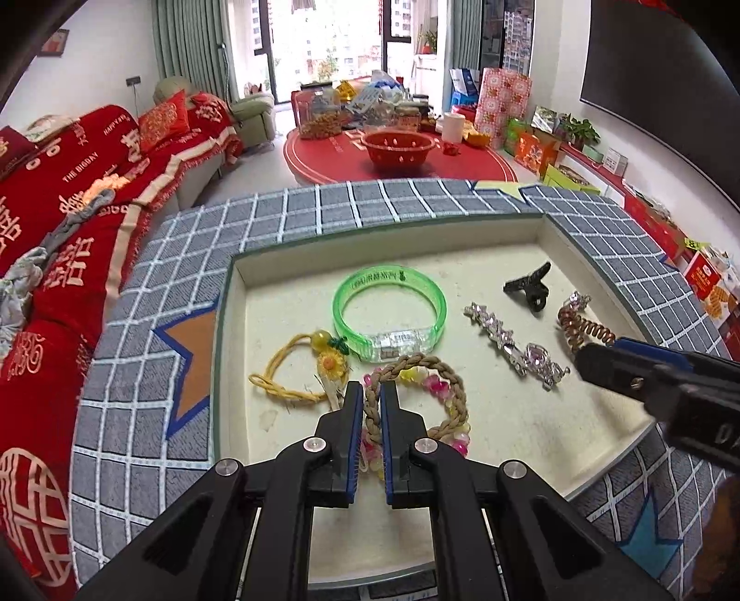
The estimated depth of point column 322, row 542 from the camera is 0.107 m.
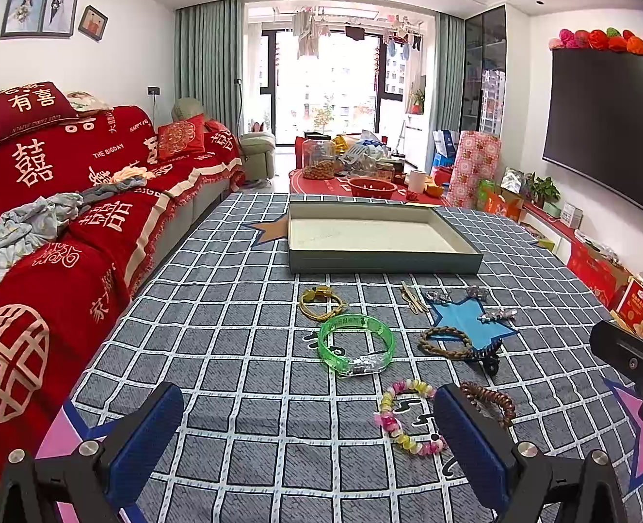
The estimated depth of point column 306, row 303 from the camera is 0.338 m.
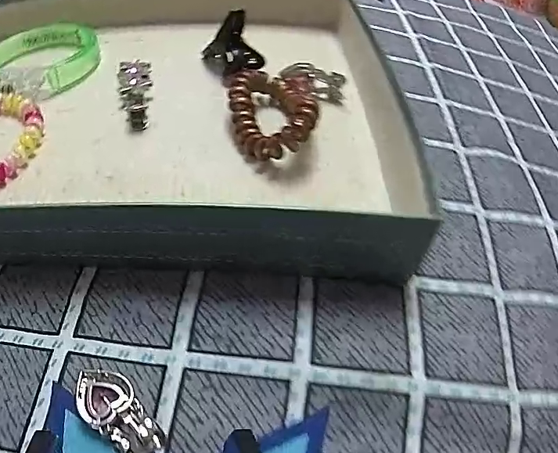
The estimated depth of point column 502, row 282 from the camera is 0.183 m.
